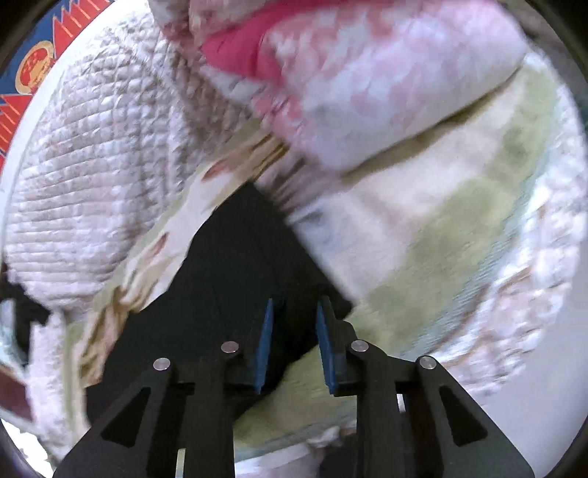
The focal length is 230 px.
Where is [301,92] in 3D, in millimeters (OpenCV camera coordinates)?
(6, -107, 130)

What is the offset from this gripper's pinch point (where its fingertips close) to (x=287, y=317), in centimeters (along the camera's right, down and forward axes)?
(-0.5, 1.2, 1.9)

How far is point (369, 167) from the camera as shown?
0.196 m

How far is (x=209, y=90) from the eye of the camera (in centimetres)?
37.1

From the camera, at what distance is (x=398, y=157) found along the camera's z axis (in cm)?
18.5

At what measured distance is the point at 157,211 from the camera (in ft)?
1.541

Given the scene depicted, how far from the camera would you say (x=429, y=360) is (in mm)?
62

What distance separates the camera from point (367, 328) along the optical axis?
5.65 inches

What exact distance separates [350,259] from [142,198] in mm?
487

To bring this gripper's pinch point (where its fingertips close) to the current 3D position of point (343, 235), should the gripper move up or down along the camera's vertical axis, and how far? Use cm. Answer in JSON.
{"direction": "up", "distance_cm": 4.5}

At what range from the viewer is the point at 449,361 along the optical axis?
0.107 meters

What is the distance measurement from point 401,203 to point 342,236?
0.182ft

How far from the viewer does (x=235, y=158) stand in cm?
35.7

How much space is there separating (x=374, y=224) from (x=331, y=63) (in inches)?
4.79

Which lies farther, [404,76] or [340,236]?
[340,236]

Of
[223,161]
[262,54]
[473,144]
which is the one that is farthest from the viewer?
[223,161]

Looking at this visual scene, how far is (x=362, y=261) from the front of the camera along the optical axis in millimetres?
162

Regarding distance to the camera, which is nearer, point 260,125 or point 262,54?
point 262,54

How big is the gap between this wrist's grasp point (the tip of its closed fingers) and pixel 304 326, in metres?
0.024

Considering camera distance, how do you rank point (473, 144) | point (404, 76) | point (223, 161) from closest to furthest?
point (404, 76) < point (473, 144) < point (223, 161)

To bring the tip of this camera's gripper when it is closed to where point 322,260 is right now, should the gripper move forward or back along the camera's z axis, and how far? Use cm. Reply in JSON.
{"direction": "forward", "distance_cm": 5.4}

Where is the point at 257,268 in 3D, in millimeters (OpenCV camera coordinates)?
(-29, 18, 181)

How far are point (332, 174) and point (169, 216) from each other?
354 mm

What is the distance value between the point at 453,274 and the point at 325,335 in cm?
9.7

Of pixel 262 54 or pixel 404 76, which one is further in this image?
pixel 262 54

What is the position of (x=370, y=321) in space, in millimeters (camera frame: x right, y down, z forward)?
(54, 52, 144)
